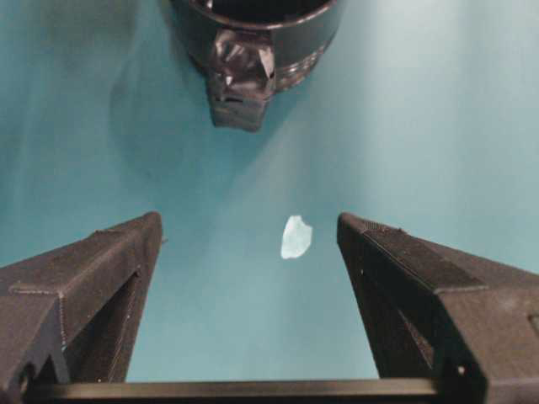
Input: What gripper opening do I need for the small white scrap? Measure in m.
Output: 0.013 meters
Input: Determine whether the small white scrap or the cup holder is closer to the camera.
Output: The cup holder
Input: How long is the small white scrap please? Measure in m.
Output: 0.019 meters
